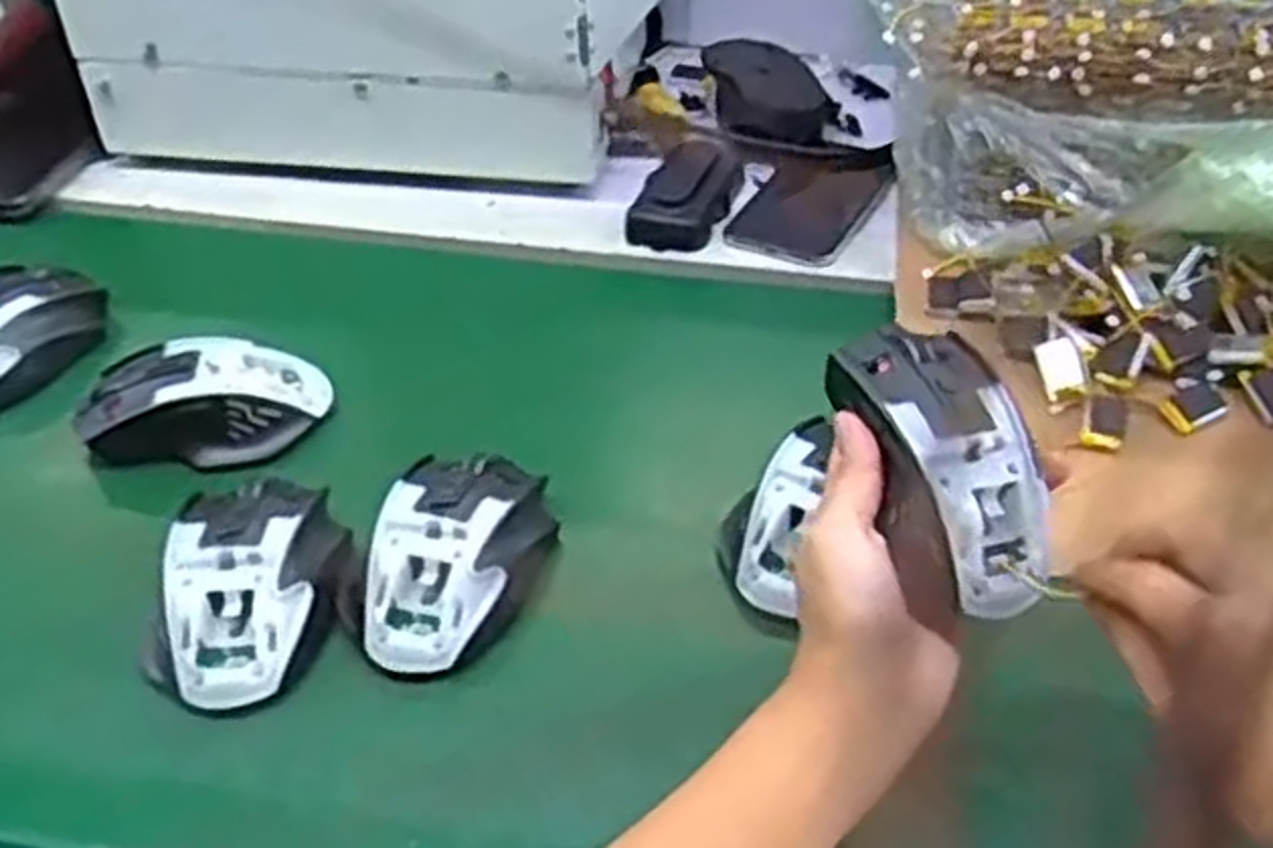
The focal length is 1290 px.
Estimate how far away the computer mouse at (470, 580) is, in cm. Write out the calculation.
Edges: (431, 456), (431, 678)
Physical span ≈ 9.5 cm
Span in the image = 678 − 456 = 222 px
Depth = focal length × physical span / span in the image = 1290 × 9.5 / 222 = 55.2 cm
